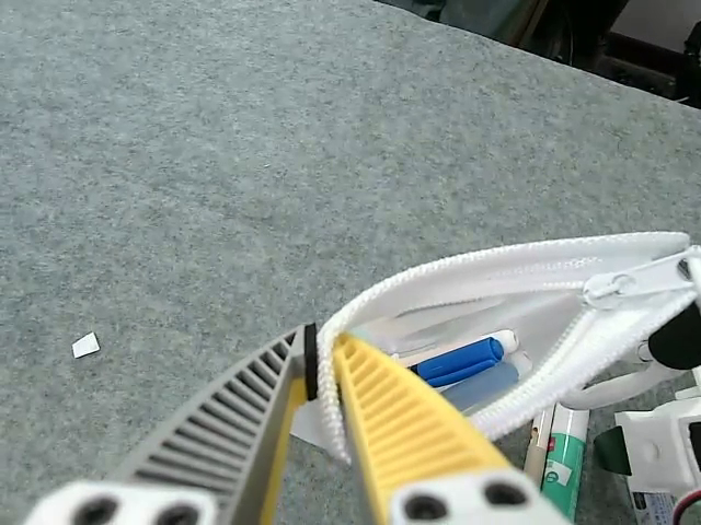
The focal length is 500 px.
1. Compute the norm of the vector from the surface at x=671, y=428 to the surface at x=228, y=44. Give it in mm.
426
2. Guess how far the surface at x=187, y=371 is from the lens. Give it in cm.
30.9
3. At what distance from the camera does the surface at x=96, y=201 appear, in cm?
35.5
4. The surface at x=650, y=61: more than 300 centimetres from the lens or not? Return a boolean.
false
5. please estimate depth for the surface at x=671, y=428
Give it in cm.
22.1
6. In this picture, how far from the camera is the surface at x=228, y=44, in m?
0.444
